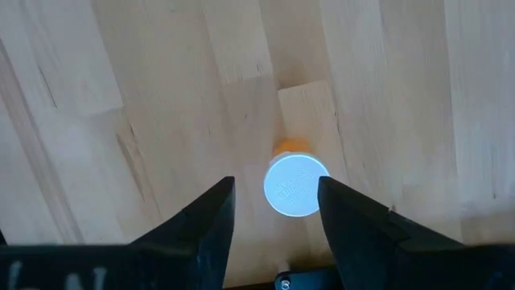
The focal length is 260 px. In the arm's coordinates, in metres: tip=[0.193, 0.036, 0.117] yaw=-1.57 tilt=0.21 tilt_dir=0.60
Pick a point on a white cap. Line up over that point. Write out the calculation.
White cap: at (295, 170)
Going straight down, the gripper lands at: (284, 153)
Error right in the image ≈ 0.008 m
Error up in the image ≈ -0.012 m
Image right, in the arm's axes = (cos(yaw), sin(yaw)) = (cos(-1.57), sin(-1.57)) = (0.001, -1.000)
Image up, in the arm's axes = (-sin(yaw), cos(yaw)) = (1.000, 0.001)
Move = error right × image right + error up × image up = 0.008 × (0.001, -1.000) + (-0.012) × (1.000, 0.001) = (-0.012, -0.008) m
Target = tip + move = (0.193, 0.036) + (-0.012, -0.008) = (0.181, 0.028) m
Length of the move = √((-0.012)² + (-0.008)²) = 0.014 m
Lined up before moving (within 0.02 m)? 0.014 < 0.02, so yes
